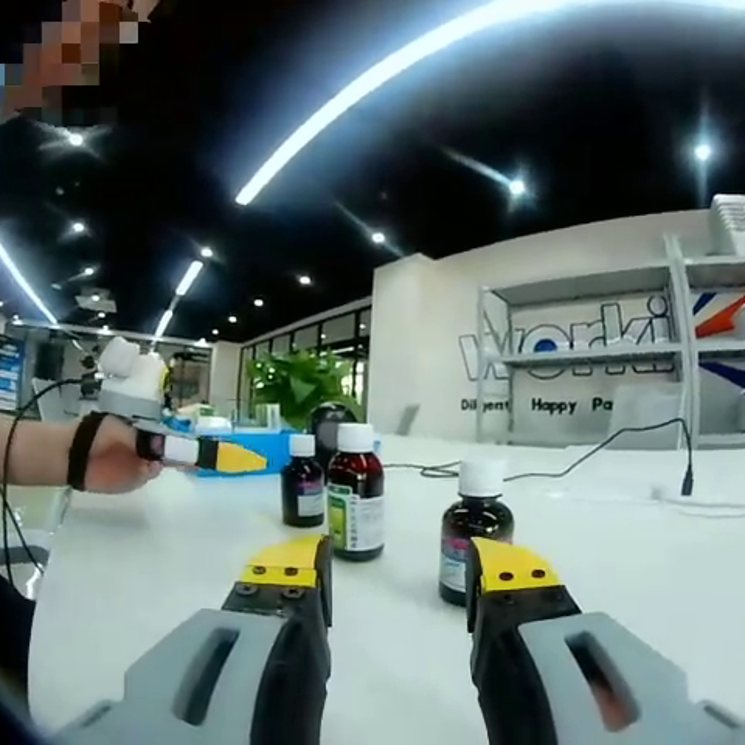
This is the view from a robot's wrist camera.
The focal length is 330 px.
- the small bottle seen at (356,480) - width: 4 centimeters
